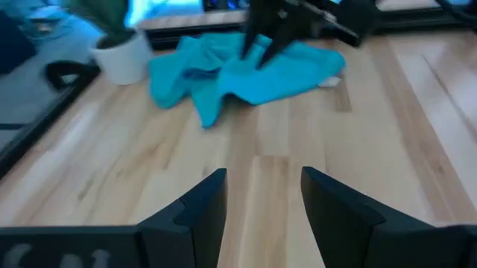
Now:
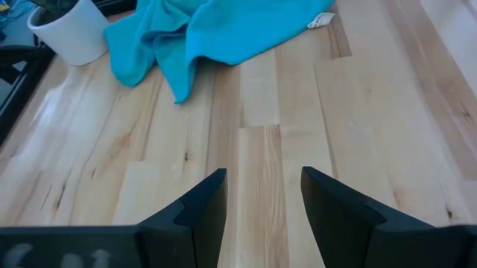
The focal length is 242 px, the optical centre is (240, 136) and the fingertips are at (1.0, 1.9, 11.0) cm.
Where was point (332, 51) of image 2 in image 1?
[336, 107]
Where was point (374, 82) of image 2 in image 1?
[368, 135]
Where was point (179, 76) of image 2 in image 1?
[208, 106]
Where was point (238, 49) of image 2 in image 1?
[259, 93]
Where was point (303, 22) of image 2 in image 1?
[315, 82]
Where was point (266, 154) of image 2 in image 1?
[274, 179]
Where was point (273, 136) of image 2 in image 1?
[282, 165]
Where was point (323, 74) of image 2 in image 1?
[328, 123]
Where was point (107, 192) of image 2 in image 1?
[130, 192]
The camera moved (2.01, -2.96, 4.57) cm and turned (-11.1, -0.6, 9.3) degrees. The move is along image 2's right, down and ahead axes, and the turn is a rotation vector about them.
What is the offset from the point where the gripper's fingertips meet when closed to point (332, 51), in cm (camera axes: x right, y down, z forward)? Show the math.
In image 1: (336, 107)
Lens distortion: small
Corrected for the turn = (336, 107) rotated by (11.1, 0.6, -9.3) degrees = (334, 41)
Shift in y = 41 − 51 = -10 px
Pixels from centre = 41 − 136 = -95 px
Depth = (focal length × move down − pixels from centre × move ahead) ÷ shift = (242 × (-2.96) − (-95) × 4.57) ÷ (-10) = (-716.32 − (-434.15)) ÷ (-10) = -282.17 ÷ (-10) = 28.2 cm
Right of the camera = (x − centre x) × depth ÷ focal length = (332 − 240) × 28.2 ÷ 242 = 10.7 cm
Down from the camera = (y − centre y) × depth ÷ focal length = (51 − 136) × 28.2 ÷ 242 = -9.9 cm
From the fingertips = (right, down, depth) − fingertips = (10.7, -9.9, 28.2) − (1.0, 1.9, 11.0) = (9.7, -11.8, 17.2) cm
Between the fingers? no
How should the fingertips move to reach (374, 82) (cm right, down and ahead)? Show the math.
In image 1: (368, 135)
Lens distortion: small
Corrected for the turn = (368, 135) rotated by (11.1, 0.6, -9.3) degrees = (369, 66)
Shift in y = 66 − 82 = -16 px
Pixels from centre = 66 − 136 = -70 px
Depth = (focal length × move down − pixels from centre × move ahead) ÷ shift = (242 × (-2.96) − (-70) × 4.57) ÷ (-16) = (-716.32 − (-319.9)) ÷ (-16) = -396.42 ÷ (-16) = 24.8 cm
Right of the camera ≈ 13.9 cm
Down from the camera ≈ -5.7 cm
From the fingertips = (right, down, depth) − fingertips = (13.9, -5.7, 24.8) − (1.0, 1.9, 11.0) = (12.9, -7.6, 13.8) cm
Between the fingers? no
